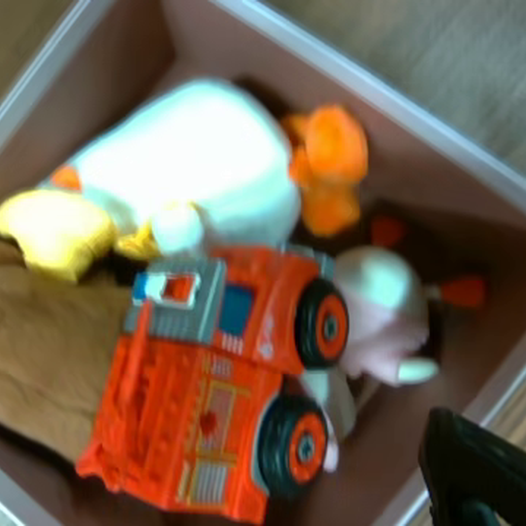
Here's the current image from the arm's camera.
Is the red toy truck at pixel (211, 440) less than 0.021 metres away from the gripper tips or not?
no

